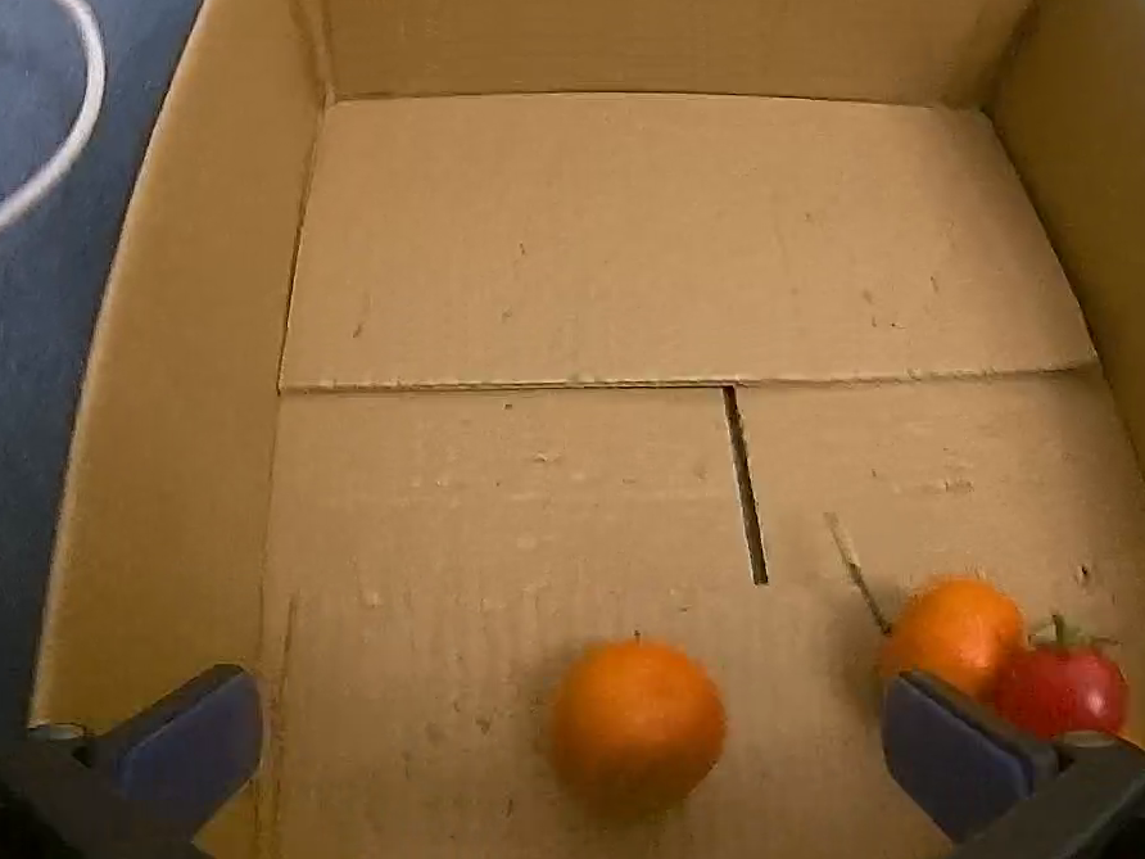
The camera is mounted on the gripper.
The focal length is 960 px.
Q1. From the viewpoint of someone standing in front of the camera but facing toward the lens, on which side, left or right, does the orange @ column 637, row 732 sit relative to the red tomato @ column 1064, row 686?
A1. right

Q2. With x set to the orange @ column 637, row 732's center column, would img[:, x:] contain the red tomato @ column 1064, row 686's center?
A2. yes

